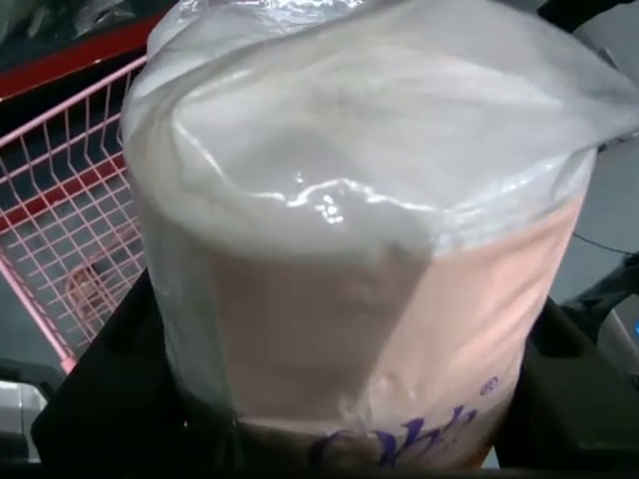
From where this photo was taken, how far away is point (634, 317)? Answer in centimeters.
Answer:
130.4 centimeters.
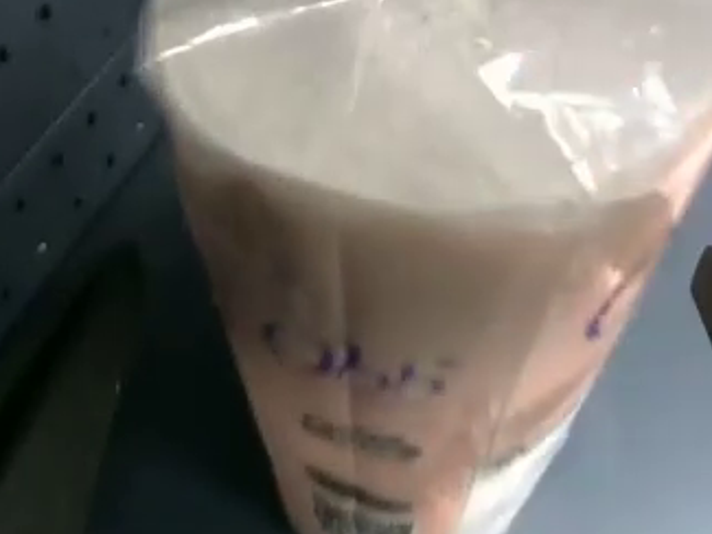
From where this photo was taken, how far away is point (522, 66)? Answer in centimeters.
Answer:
8.6 centimeters.
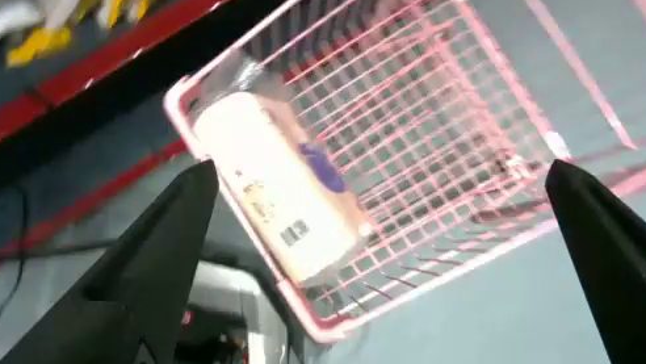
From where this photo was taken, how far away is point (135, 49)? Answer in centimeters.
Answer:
72.5 centimeters.
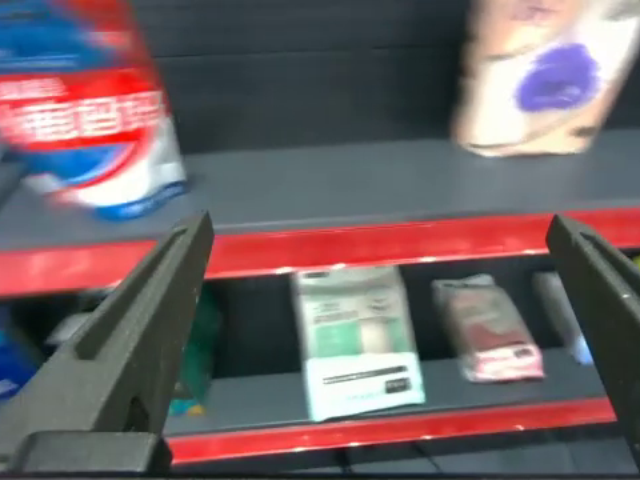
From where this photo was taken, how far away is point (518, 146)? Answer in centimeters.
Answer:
45.6 centimeters.
